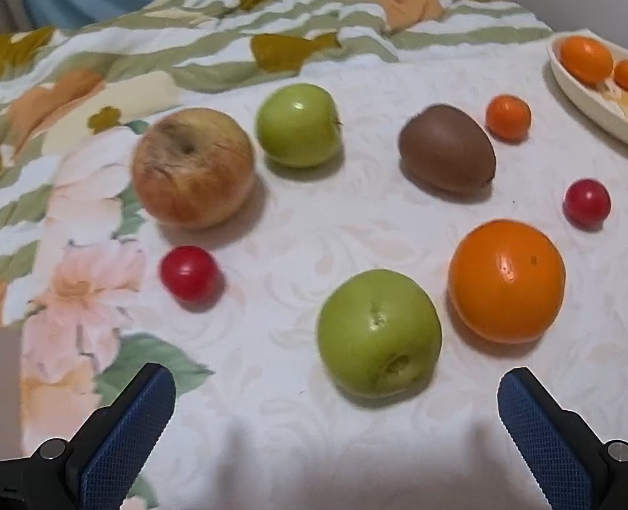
How far does the point at 439,178 lie from the point of view of this shot (centimeters)?

About 21.4 cm.

Estimate the camera's range to the point at 550,164. (Unit: centimeters)

About 23.9 cm.

which one is more distant the point at 545,171 or the point at 613,415

The point at 545,171.

